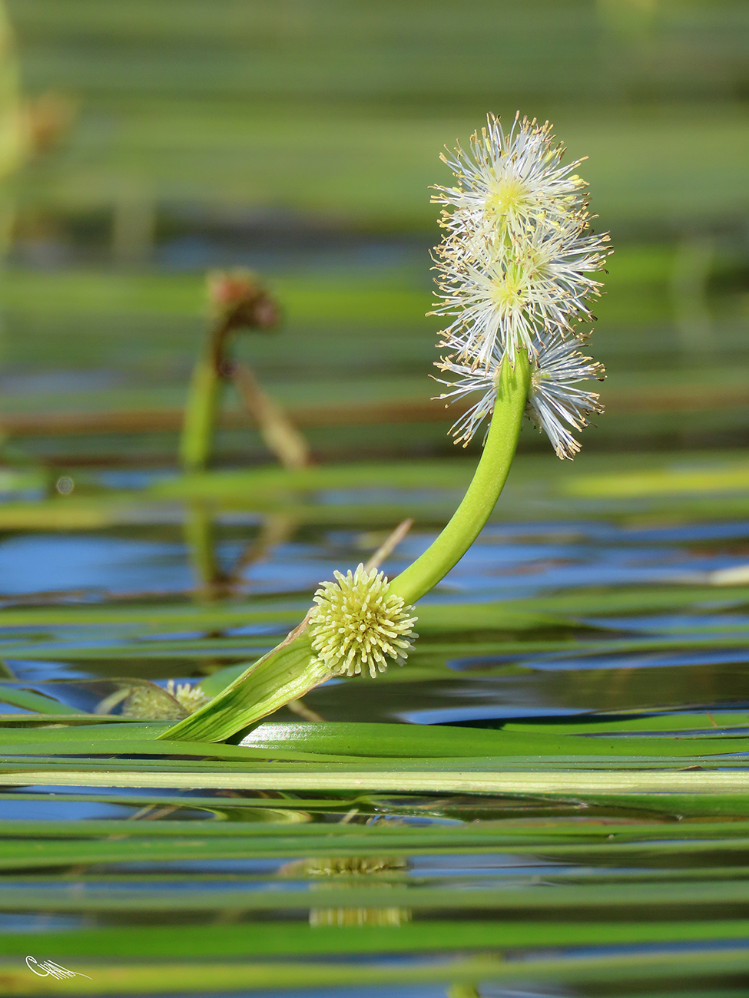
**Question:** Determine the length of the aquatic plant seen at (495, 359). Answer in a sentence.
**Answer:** The true length of the aquatic plant seen at (495, 359), not its pixel size, is 2.6in.

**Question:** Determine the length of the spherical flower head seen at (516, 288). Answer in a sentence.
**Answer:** The true length of the spherical flower head seen at (516, 288), not its pixel size, is 0.7in.

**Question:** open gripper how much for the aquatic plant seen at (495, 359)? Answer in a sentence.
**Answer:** A gripper closing on the aquatic plant seen at (495, 359) needs an opening of about 0.6in.

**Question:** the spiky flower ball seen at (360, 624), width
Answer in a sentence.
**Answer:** In reality, the spiky flower ball seen at (360, 624) is 0.4in wide.

